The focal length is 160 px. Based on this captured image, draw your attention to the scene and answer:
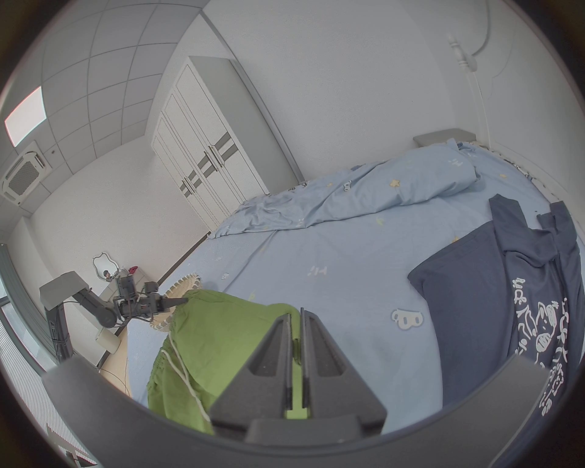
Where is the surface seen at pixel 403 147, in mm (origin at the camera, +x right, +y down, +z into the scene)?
(926, -717, 1031)

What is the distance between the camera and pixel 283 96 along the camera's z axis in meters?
1.179

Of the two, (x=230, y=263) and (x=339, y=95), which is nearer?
(x=230, y=263)

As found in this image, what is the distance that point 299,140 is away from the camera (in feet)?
4.645

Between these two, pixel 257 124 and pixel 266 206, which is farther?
pixel 257 124

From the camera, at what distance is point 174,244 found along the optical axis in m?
2.736

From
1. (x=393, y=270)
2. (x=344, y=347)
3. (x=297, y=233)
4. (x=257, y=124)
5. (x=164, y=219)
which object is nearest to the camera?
(x=344, y=347)

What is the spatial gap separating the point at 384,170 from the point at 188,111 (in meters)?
1.714

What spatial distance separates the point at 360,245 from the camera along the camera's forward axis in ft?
1.252

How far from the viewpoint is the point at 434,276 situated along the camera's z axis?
203 mm

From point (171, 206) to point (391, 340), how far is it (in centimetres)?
352.4

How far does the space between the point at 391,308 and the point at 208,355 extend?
0.333 m

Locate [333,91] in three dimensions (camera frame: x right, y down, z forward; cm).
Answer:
(34.6, -117.9, 100.4)

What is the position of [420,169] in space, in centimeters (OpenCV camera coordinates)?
(40.8, -20.4, 39.1)

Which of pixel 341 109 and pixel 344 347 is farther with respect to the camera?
pixel 341 109

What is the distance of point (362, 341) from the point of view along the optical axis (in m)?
0.206

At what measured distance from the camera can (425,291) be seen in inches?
7.91

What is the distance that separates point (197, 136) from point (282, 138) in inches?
33.58

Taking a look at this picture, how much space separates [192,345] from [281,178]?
57.57 inches

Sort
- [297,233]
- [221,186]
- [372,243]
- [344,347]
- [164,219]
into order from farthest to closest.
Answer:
1. [164,219]
2. [221,186]
3. [297,233]
4. [372,243]
5. [344,347]

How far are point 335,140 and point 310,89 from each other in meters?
0.514

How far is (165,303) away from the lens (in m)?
0.352

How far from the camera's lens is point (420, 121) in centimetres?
83.9
